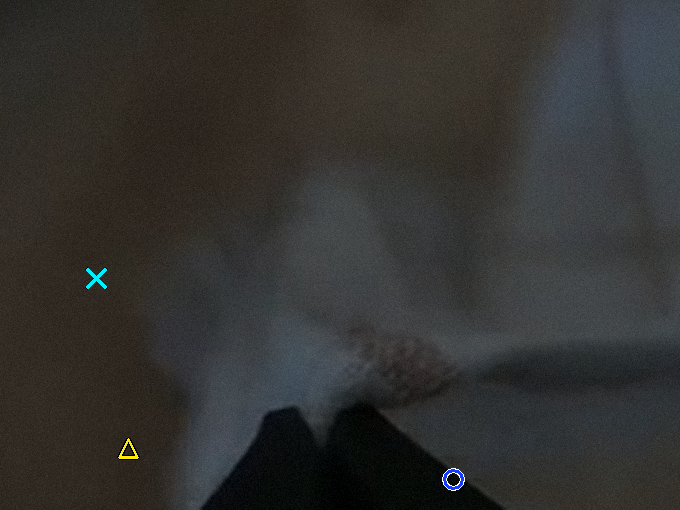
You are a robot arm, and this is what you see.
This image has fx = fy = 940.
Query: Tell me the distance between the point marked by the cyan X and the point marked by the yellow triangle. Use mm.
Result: About 80 millimeters.
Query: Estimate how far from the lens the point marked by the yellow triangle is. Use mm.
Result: The depth is 386 millimeters.
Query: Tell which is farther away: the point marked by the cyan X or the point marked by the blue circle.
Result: That's the point marked by the cyan X.
